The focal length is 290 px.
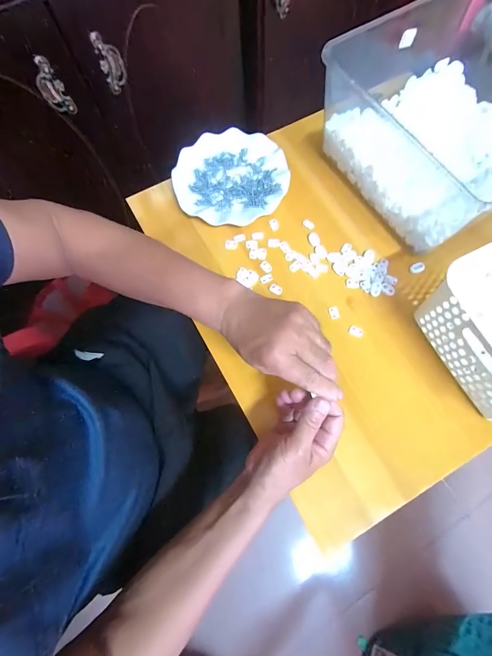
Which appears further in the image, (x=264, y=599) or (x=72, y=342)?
(x=264, y=599)

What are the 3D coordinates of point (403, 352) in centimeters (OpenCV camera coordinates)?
(22.4, 3.7, 40.1)

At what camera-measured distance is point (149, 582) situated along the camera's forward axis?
0.940 ft

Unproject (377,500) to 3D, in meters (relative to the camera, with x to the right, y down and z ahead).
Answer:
(0.162, 0.214, 0.338)

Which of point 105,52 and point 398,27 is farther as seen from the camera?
point 105,52

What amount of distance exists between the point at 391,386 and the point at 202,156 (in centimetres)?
47.7

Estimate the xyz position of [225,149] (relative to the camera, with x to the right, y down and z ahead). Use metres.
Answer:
(-0.034, -0.301, 0.518)

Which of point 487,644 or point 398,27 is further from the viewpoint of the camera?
point 487,644

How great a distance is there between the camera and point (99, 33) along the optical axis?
20.75 inches

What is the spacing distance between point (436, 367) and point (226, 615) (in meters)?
0.900

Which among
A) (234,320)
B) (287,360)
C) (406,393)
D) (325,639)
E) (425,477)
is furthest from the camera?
(325,639)

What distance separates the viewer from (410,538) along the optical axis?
76.6 cm

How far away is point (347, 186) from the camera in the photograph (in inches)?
19.58

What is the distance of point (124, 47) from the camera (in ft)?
1.834

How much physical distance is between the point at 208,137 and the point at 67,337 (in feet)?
1.340

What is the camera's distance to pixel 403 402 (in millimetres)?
379

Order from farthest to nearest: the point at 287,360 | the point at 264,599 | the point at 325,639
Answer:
the point at 264,599 → the point at 325,639 → the point at 287,360

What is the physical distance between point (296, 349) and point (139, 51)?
2.173 feet

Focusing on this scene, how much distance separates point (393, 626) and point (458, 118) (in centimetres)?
104.5

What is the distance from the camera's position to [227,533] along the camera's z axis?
0.283 metres

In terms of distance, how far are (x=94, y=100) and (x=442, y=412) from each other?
2.678 ft

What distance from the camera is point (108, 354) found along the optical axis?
477 millimetres

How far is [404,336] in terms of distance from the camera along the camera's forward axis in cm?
40.7
